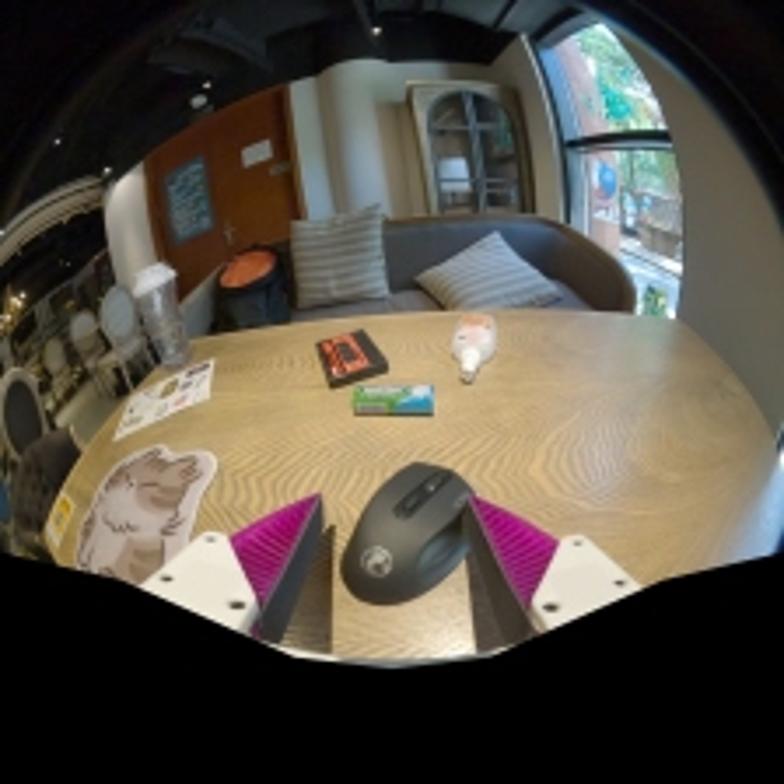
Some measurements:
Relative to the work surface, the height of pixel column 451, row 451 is 0 millimetres.
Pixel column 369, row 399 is 16 millimetres above the work surface.
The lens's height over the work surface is 211 millimetres.
